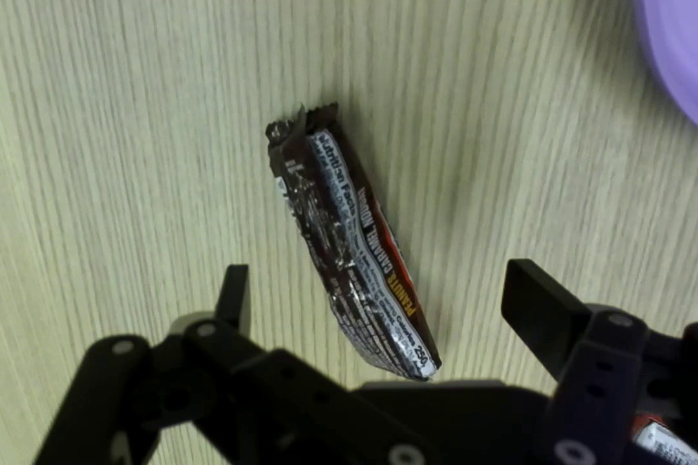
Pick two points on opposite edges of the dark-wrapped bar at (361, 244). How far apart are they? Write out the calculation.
True size ≈ 3.5 cm
Edge pixels: (314, 265), (391, 232)
Apparent size = sqrt((391 - 314)^2 + (265 - 232)^2) = 84 px
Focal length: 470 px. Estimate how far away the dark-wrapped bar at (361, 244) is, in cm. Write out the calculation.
Depth = focal length * true size / apparent size = 470 * 3.5 / 84 = 19.6 cm
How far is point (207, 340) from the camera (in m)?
0.107
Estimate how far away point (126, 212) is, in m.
0.226
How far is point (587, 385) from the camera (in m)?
0.083
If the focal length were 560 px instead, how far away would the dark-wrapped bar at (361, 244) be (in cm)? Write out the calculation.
Depth = focal length * true size / apparent size = 560 * 3.5 / 84 = 23.3 cm
